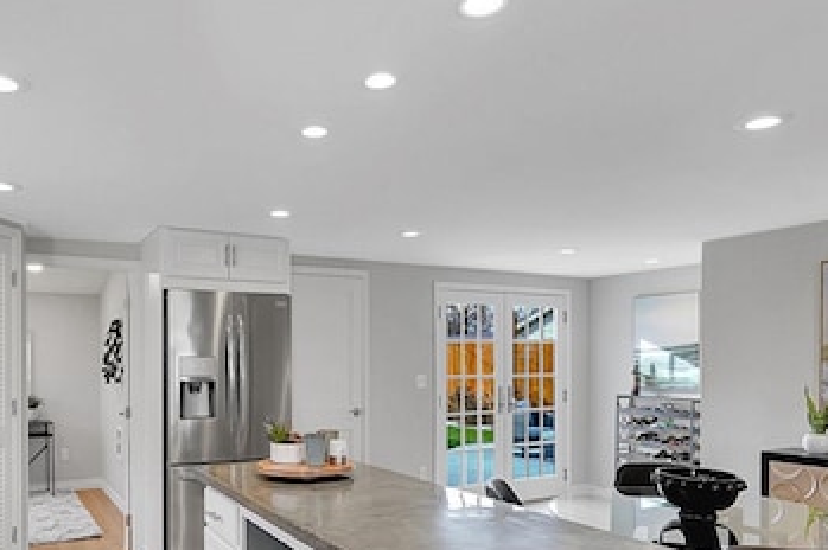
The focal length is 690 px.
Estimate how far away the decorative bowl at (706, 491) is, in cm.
242.8
